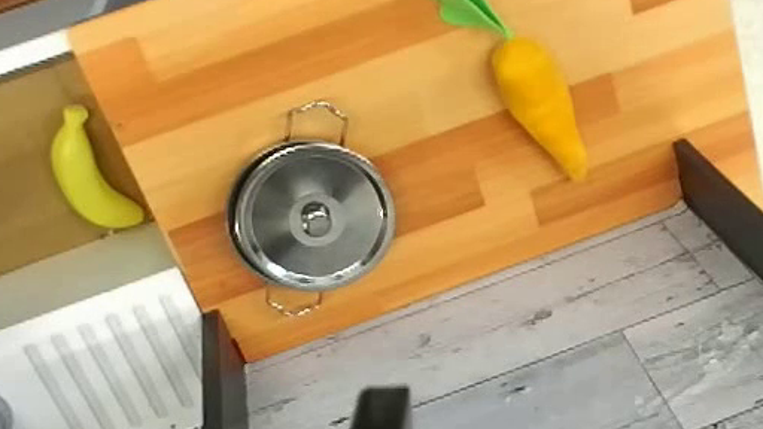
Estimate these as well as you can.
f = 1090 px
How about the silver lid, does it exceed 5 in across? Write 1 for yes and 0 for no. 0
